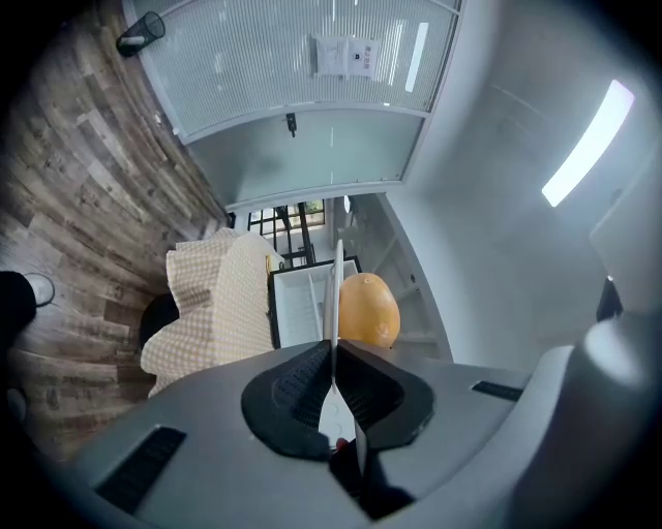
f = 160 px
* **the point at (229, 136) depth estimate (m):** 1.01
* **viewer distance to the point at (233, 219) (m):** 1.80
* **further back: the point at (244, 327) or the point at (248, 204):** point at (248, 204)
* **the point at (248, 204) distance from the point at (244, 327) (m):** 1.73
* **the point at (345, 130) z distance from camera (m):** 1.21
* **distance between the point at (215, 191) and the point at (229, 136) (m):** 0.69
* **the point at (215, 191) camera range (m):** 1.46
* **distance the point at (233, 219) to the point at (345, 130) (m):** 1.68
